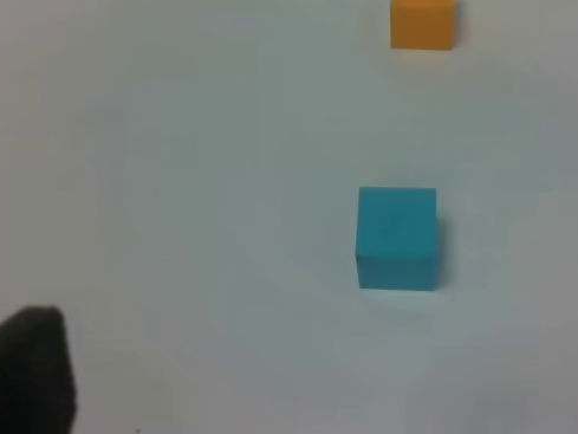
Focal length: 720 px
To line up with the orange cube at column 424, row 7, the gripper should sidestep right.
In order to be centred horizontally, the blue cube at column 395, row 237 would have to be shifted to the left.
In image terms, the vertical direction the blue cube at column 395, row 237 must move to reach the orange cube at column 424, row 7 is up.
